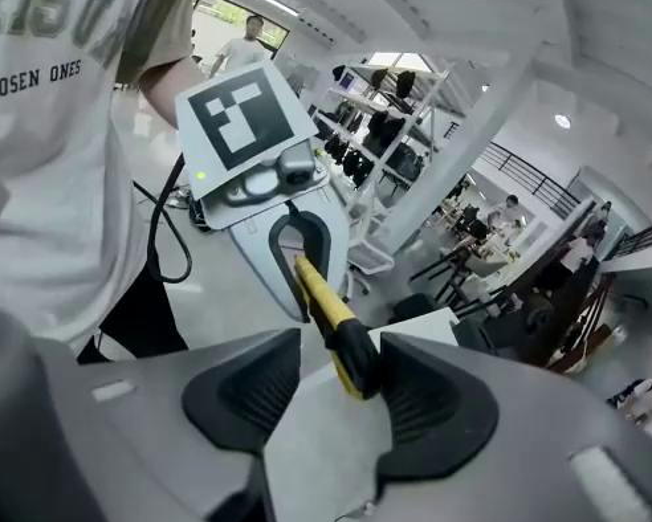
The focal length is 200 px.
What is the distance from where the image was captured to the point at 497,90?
35.94 inches

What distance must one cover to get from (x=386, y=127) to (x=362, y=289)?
1.403 meters

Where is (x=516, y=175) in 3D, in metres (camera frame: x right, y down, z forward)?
(5.614, -2.394, 4.042)

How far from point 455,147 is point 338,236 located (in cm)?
177.5

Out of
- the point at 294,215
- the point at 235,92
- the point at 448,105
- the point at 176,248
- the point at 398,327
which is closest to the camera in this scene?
the point at 235,92

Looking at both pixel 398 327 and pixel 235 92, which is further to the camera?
pixel 398 327

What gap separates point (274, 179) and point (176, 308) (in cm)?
120.3

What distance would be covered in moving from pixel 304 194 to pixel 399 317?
4.056ft

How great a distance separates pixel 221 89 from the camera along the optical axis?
0.089 m

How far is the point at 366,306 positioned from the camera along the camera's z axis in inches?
68.13

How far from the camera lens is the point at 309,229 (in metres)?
0.184

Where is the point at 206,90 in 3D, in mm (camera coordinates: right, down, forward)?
(-75, -99, 86)

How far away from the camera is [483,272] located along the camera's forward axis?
1439mm

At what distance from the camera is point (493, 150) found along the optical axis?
4505 millimetres

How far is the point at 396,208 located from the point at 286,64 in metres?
4.949

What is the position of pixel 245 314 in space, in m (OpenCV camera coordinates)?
(-0.483, 0.328, 1.170)

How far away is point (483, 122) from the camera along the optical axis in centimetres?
106.6

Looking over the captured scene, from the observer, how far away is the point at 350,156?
1607mm

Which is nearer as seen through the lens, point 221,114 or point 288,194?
point 221,114

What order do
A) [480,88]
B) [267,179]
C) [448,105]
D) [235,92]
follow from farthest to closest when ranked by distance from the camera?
[480,88] → [448,105] → [267,179] → [235,92]

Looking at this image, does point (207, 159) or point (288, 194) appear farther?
point (288, 194)

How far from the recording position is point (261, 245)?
0.491 ft

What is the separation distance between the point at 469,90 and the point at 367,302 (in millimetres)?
6267
